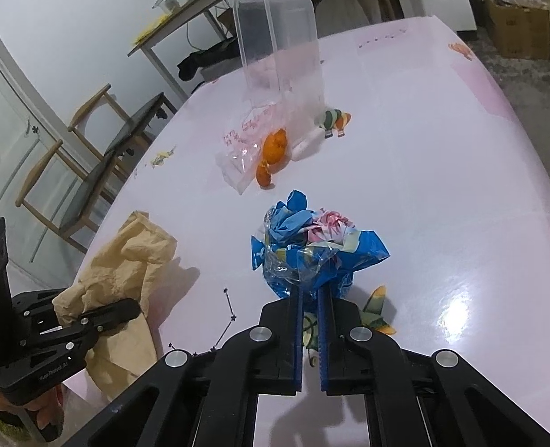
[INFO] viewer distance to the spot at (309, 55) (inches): 8.1
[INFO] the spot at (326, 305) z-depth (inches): 3.8
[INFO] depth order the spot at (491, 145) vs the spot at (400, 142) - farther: spot at (400, 142)
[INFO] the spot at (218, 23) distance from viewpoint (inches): 53.9
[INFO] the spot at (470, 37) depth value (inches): 37.1
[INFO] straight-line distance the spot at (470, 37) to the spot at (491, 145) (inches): 59.7
